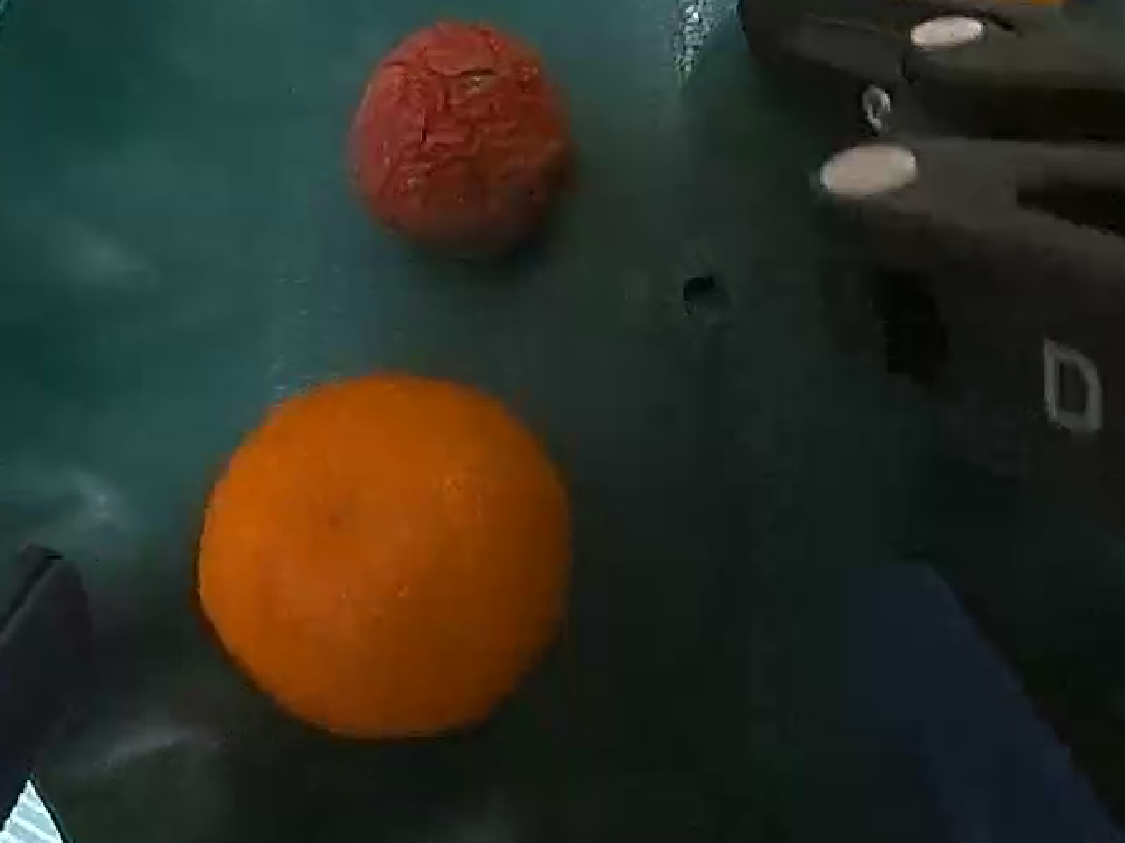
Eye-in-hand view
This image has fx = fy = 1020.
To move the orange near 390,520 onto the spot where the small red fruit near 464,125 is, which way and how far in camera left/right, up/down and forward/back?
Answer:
8 mm to the right, then 47 mm up, then 28 mm forward
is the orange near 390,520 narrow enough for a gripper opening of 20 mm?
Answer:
No
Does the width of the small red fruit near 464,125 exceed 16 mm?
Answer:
Yes
